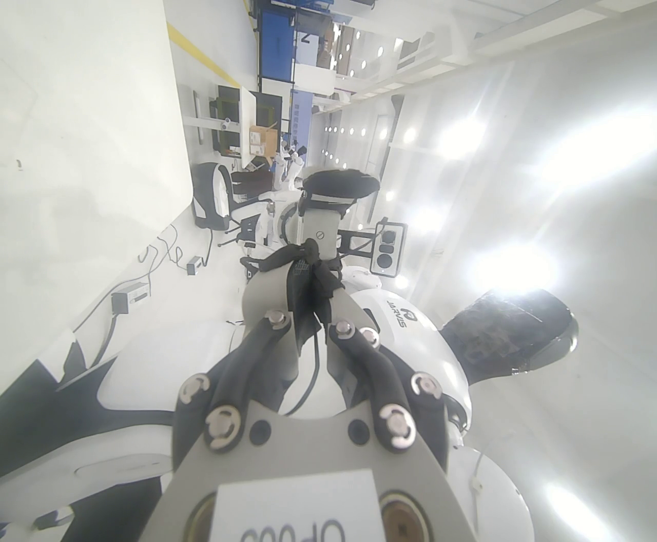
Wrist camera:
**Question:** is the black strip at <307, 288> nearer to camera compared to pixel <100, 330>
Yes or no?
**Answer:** yes

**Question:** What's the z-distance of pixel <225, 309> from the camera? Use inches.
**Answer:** 151.4 in

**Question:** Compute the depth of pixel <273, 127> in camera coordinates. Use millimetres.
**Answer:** 2677 mm

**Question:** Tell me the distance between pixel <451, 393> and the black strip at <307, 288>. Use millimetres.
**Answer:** 380 mm

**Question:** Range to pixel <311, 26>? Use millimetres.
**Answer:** 4427 mm

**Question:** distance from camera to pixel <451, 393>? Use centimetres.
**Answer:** 36.7 cm

